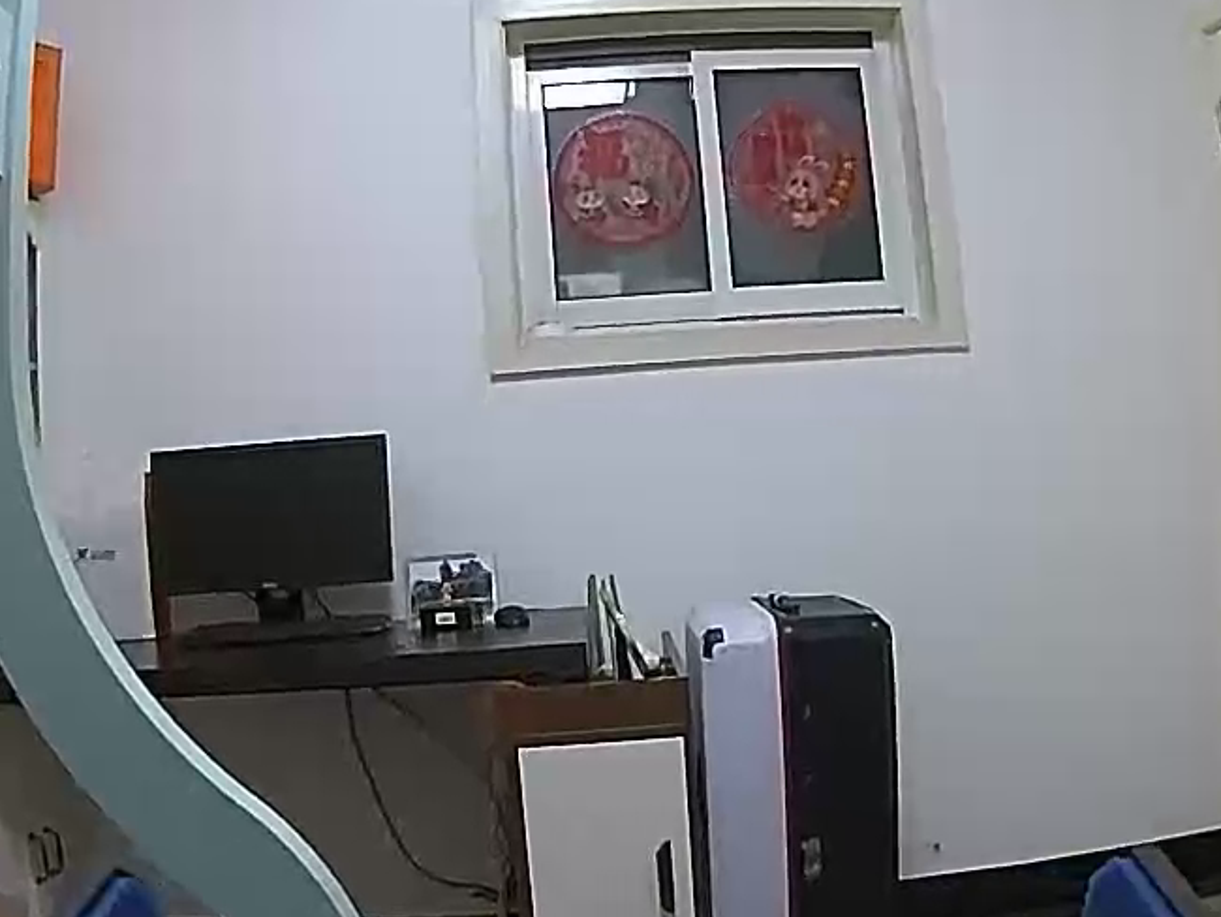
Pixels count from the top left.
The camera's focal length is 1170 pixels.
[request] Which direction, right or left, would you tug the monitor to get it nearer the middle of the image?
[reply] Right.
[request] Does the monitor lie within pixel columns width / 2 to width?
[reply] No.
